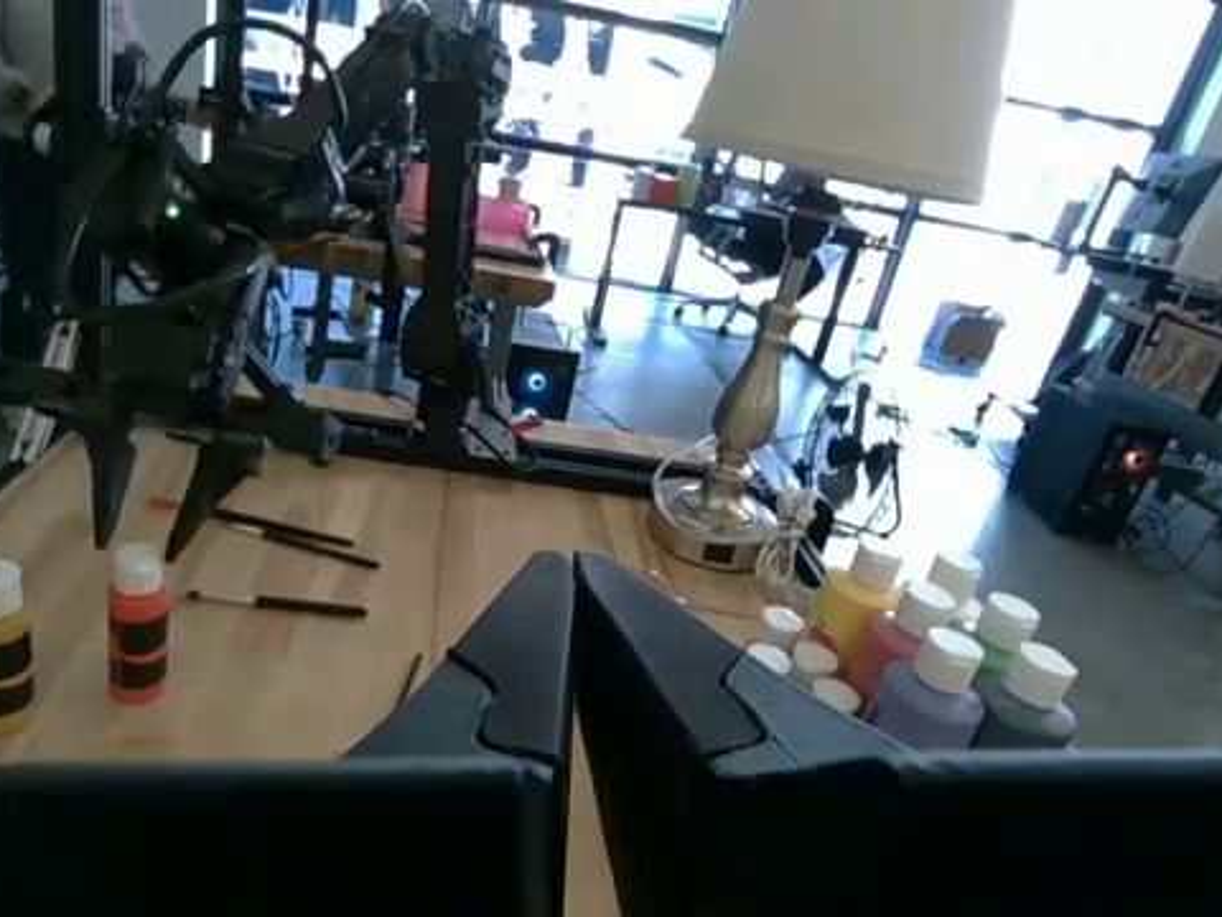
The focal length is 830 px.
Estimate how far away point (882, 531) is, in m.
2.97
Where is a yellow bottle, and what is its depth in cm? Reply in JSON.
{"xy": [859, 594], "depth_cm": 50.3}
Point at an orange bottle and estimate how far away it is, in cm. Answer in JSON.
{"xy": [141, 602], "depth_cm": 47.6}
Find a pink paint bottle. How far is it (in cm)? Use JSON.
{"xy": [894, 638], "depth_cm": 46.4}
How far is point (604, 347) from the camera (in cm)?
418.5
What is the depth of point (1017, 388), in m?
4.37
